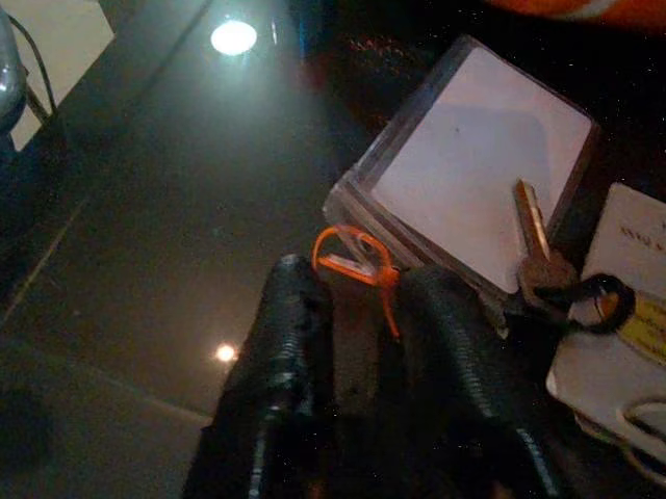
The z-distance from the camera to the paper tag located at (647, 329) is 10.3 cm.
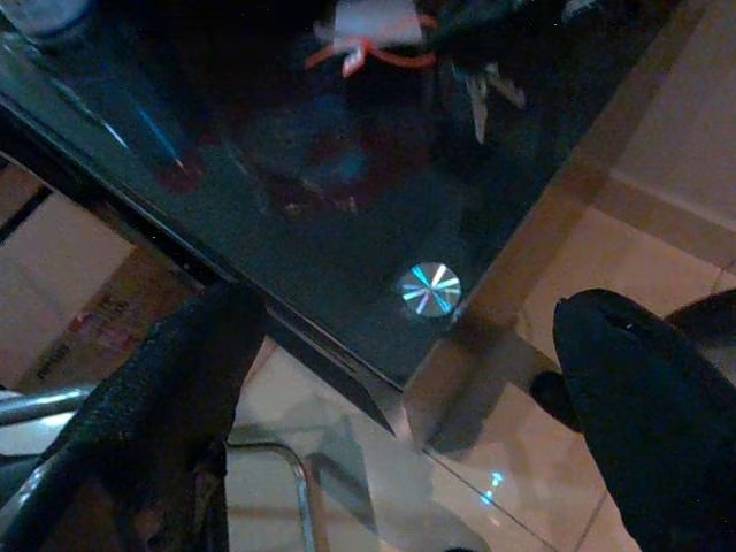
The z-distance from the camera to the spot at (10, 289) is 61.0 cm.
